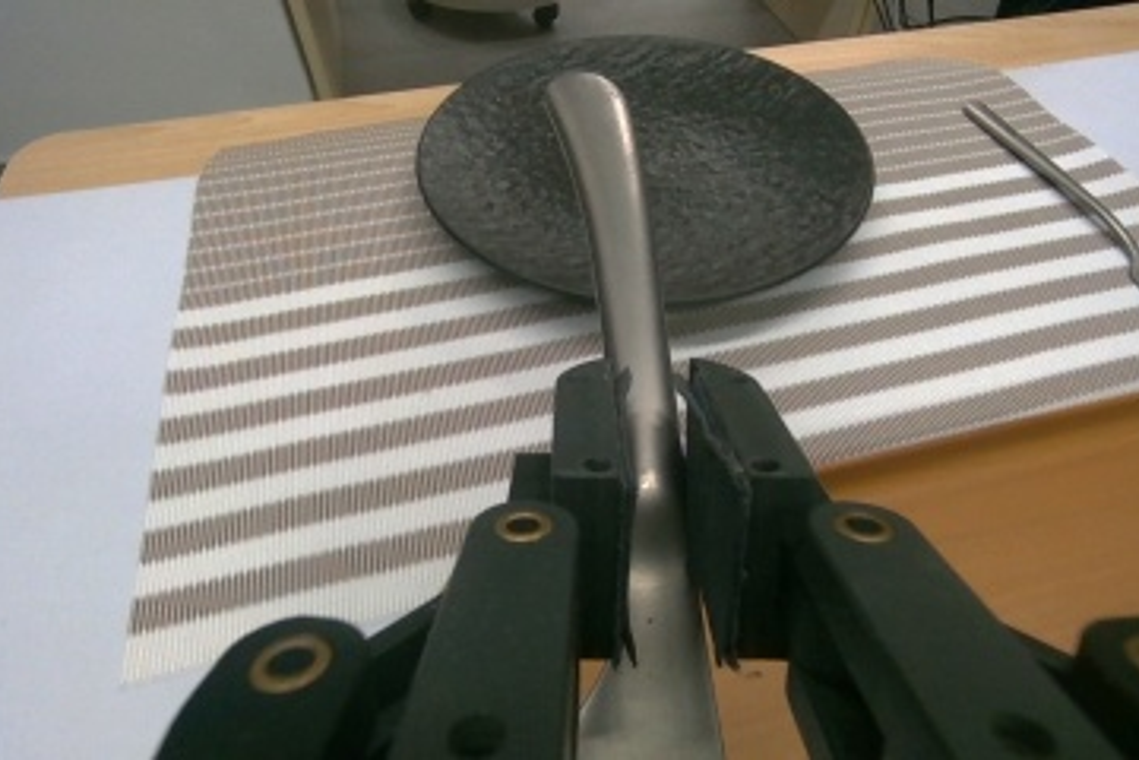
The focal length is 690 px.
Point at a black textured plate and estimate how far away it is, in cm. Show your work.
Pixel: (748, 156)
Edge pixels: (415, 153), (870, 185)
Size in pixels = sqrt((870 - 415)^2 + (185 - 153)^2) = 456 px
Actual size: about 20.2 cm
Depth = focal length * actual size / size in pixels = 690 * 20.2 / 456 = 30.6 cm
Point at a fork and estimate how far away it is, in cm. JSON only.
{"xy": [1083, 197], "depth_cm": 32.3}
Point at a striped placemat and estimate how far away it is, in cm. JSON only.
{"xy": [321, 413], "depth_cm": 24.9}
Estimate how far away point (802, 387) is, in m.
0.256
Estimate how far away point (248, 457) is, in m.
0.238
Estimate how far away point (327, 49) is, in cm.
138.1
